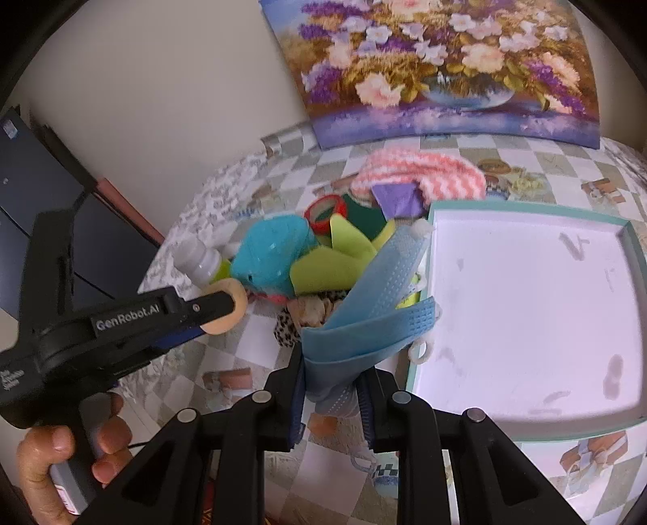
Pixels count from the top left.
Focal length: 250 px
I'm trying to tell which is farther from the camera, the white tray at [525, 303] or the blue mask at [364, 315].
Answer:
The white tray.
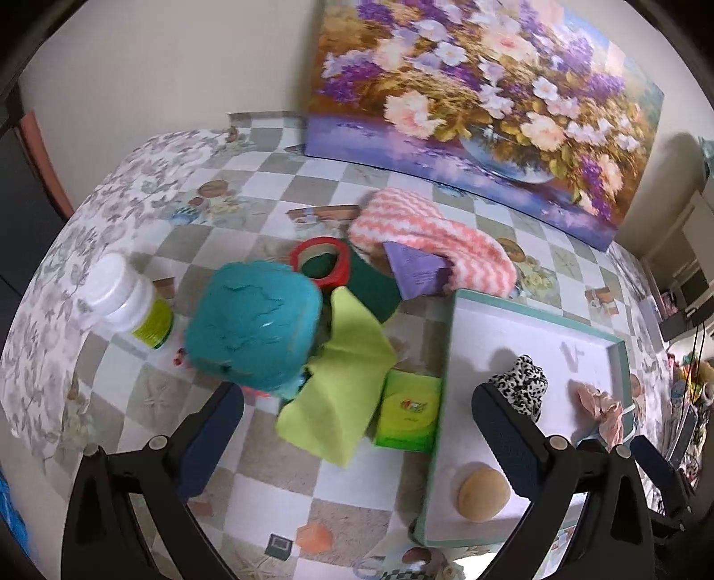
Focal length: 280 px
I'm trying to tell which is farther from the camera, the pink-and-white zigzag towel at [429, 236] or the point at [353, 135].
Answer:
The point at [353, 135].
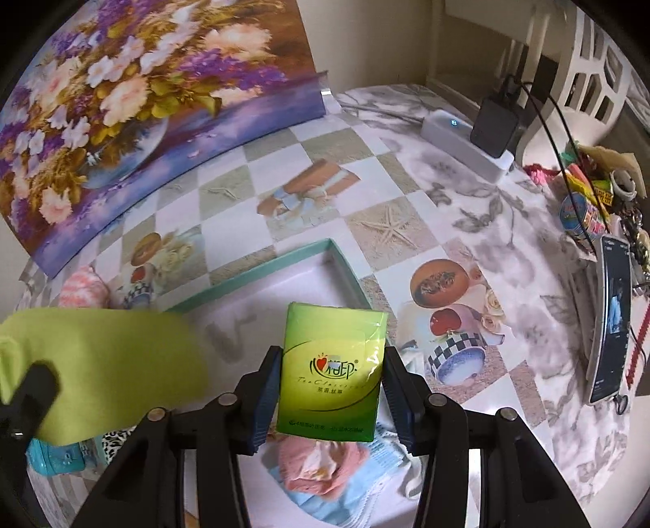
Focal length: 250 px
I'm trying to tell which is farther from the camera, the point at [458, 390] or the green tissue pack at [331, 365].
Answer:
The point at [458, 390].
